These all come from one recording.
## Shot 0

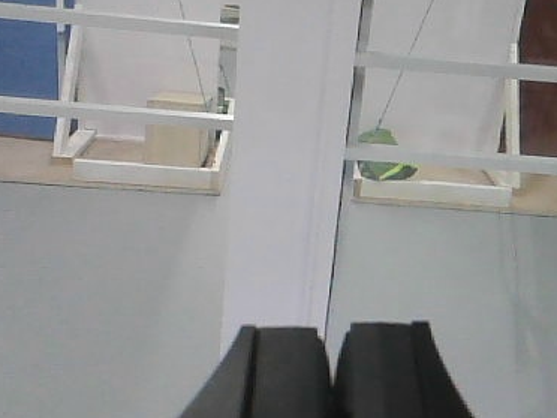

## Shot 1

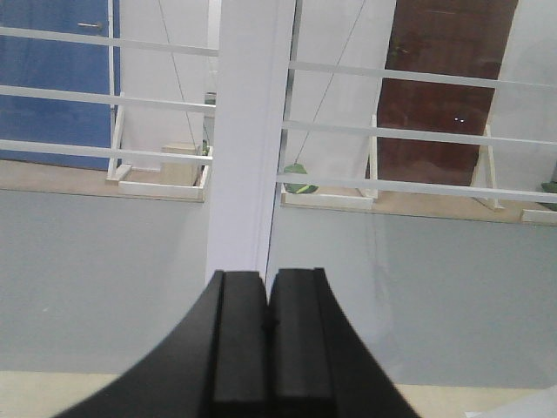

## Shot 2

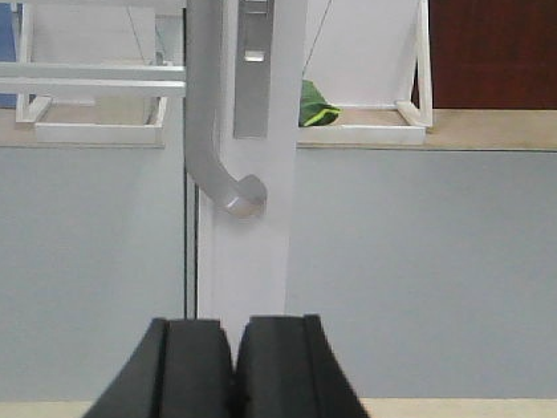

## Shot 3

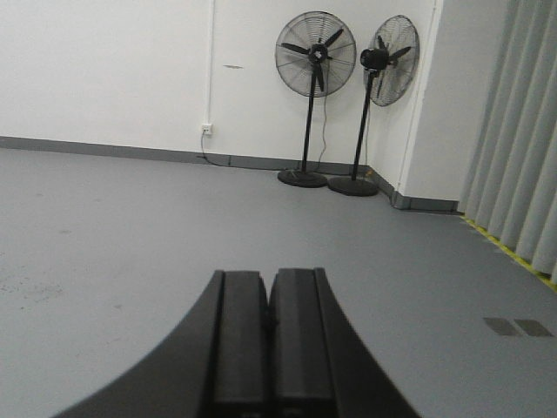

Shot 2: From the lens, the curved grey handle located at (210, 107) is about forty-six centimetres away.
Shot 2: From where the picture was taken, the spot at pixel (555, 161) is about two hundred eighty-five centimetres away.
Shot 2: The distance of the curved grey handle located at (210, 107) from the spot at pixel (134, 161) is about eleven centimetres.
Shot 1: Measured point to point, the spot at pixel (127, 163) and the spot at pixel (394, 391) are fifty centimetres apart.
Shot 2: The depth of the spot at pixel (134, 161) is fifty-four centimetres.
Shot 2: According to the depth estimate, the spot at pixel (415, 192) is two hundred forty-eight centimetres from the camera.
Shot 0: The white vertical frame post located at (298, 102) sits forty-nine centimetres from the camera.
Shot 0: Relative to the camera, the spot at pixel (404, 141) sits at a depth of fifty-one centimetres.
